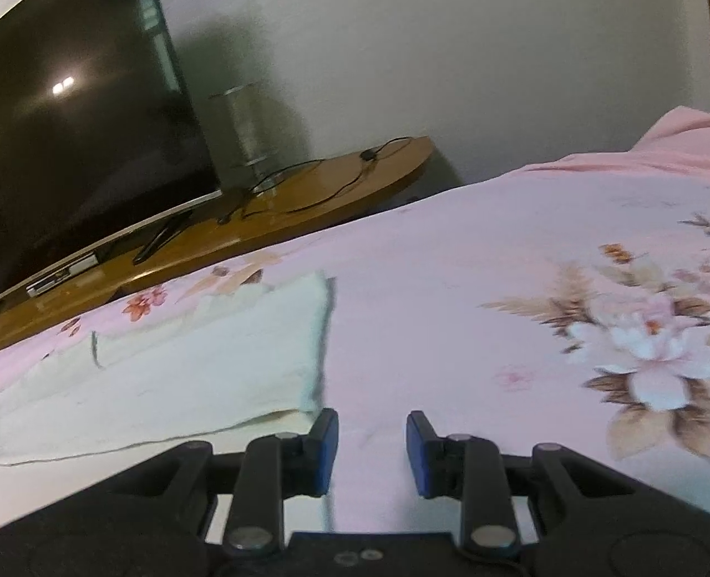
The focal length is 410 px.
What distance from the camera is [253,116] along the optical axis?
0.972 m

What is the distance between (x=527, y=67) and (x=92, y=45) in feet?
3.843

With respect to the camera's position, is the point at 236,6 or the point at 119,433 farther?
the point at 236,6

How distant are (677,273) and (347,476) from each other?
31.3 centimetres

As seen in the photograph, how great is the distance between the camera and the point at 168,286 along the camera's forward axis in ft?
1.638

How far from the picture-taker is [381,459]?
8.75 inches

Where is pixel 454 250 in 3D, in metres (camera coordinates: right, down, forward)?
(0.097, -0.038, 0.394)

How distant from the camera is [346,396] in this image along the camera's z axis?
0.270m

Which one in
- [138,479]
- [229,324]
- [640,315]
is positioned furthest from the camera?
[229,324]

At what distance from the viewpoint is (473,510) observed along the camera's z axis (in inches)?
2.43

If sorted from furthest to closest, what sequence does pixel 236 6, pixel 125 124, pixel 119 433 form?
pixel 236 6 > pixel 125 124 > pixel 119 433

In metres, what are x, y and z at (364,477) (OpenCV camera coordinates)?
(0.005, 0.106, 0.215)

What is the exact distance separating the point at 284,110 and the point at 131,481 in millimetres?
1153

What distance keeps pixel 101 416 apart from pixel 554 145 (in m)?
1.356

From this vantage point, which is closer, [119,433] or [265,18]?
[119,433]

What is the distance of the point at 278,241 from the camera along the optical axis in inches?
31.50

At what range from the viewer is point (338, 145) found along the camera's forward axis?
1.140 metres

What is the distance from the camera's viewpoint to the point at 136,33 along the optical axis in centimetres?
68.5

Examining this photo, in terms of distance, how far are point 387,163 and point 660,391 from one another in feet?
2.836

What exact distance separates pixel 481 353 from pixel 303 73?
1016 millimetres

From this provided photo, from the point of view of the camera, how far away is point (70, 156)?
795 mm

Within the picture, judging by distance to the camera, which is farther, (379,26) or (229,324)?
(379,26)

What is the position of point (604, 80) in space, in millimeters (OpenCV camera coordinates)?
(807, -709, 1047)
